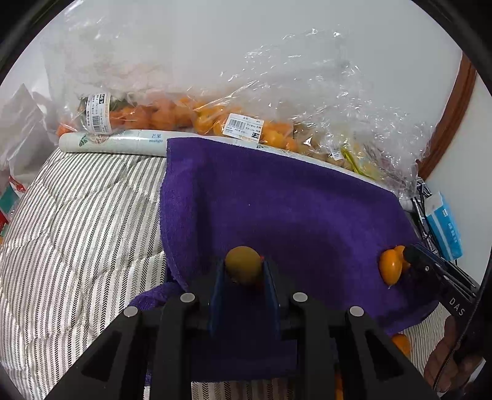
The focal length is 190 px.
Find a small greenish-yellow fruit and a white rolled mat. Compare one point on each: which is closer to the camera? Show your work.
Small greenish-yellow fruit: at (243, 268), depth ≈ 11.0 cm
White rolled mat: at (114, 143), depth ≈ 18.8 cm
Depths: 11.0 < 18.8
Answer: small greenish-yellow fruit
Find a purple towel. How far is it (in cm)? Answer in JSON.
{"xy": [292, 200], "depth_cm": 21.3}
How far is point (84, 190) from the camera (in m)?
0.158
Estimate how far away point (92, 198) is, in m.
0.156
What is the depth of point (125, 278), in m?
0.123
